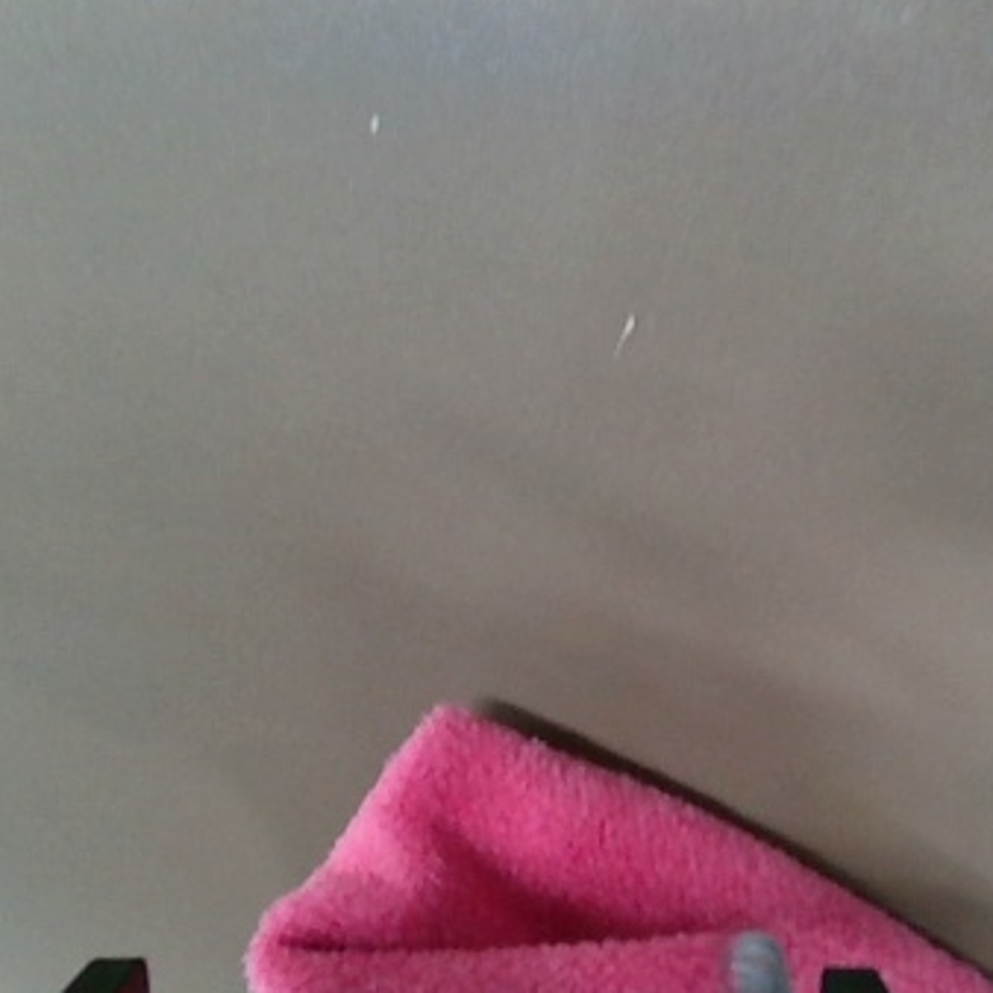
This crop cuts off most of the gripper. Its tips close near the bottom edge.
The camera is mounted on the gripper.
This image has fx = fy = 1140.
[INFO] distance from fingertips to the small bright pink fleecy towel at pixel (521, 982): 1.2 cm.
